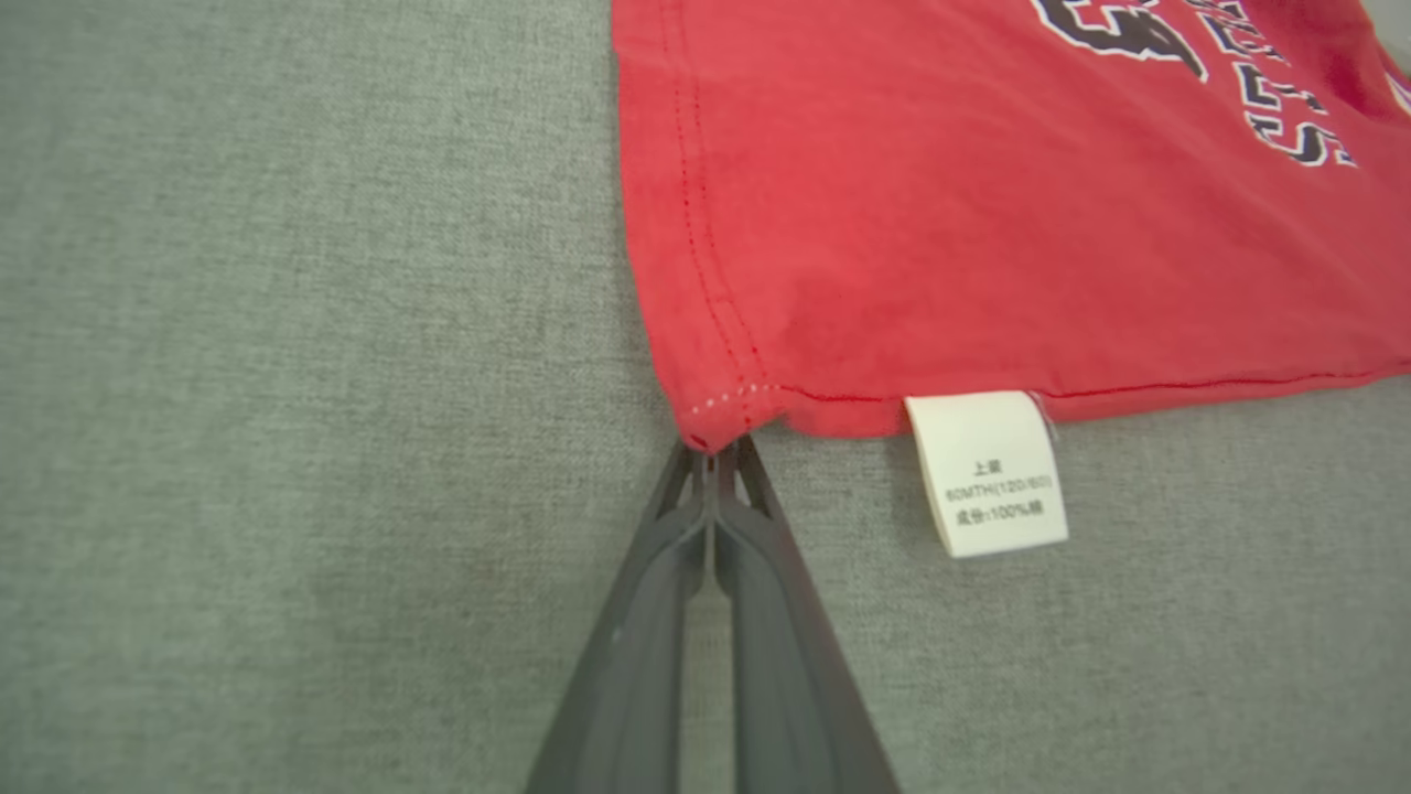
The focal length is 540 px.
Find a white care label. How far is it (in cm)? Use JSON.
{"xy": [982, 431], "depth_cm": 10.1}
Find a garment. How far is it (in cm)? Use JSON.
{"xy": [1055, 200], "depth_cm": 13.8}
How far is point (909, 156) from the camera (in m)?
0.131
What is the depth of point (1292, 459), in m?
0.132
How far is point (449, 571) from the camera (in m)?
0.087
